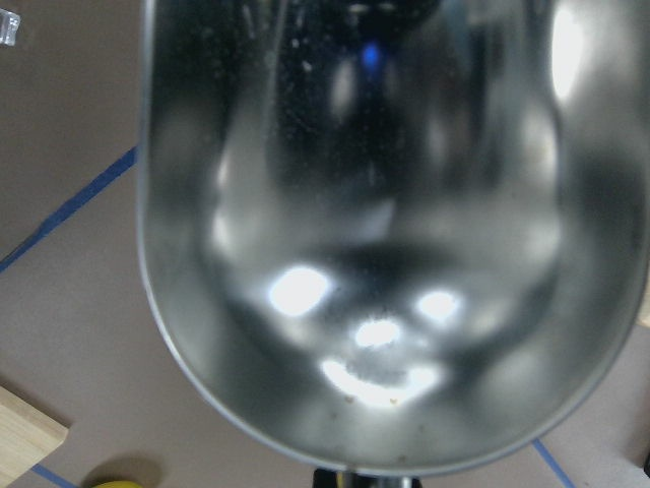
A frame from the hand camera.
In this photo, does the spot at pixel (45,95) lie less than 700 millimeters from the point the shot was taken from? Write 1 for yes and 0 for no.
1
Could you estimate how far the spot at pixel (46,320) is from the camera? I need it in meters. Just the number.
0.39
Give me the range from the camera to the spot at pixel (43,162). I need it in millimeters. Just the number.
338
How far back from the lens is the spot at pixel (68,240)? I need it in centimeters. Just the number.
37
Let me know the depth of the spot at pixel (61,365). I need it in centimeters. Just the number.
41
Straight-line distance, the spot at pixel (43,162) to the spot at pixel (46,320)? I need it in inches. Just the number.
5
